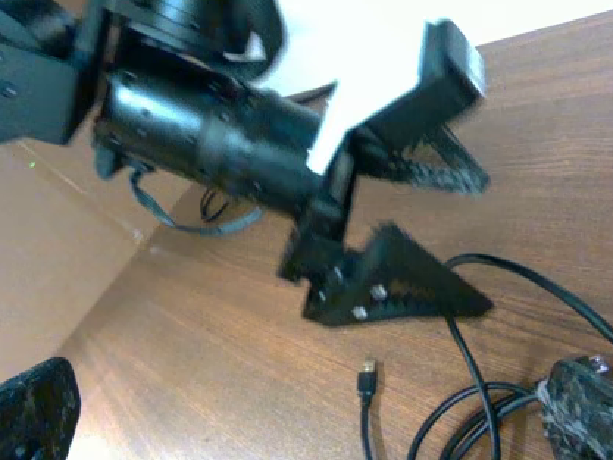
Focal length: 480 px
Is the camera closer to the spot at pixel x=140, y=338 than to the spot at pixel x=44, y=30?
No

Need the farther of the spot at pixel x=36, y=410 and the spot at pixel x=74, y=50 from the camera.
The spot at pixel x=74, y=50, it's more distant.

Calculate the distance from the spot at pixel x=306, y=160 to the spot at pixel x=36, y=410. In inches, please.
Approximately 6.3 inches.

